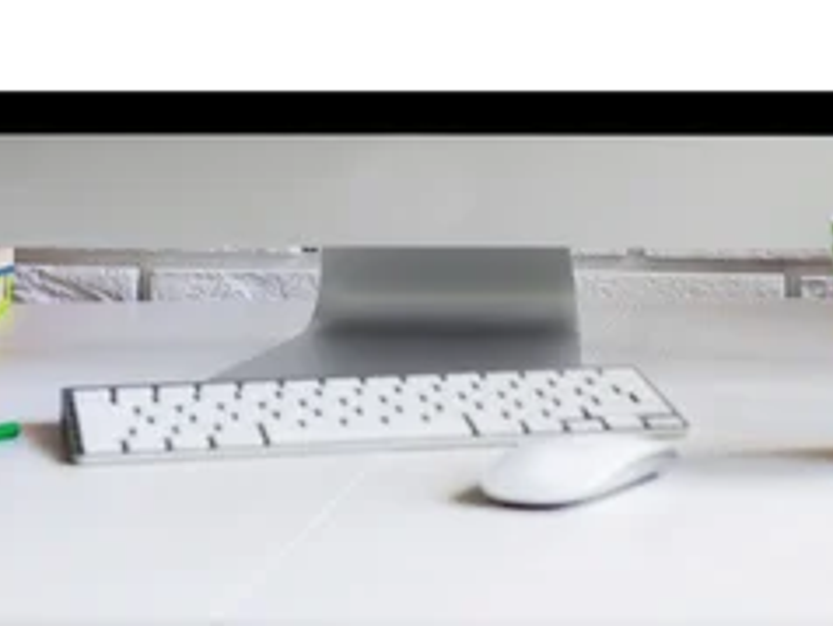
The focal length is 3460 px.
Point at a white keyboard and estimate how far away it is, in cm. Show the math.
Location: (358, 410)
Opposite edges: (64, 424), (666, 403)
Span in pixels = sqrt((666 - 64)^2 + (424 - 403)^2) = 602 px
Real span ≈ 28.8 cm
Distance = focal length * real span / span in pixels = 3460 * 28.8 / 602 = 165.5 cm
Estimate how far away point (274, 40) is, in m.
1.790
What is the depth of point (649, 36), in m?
1.791
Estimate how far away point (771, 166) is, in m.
1.782
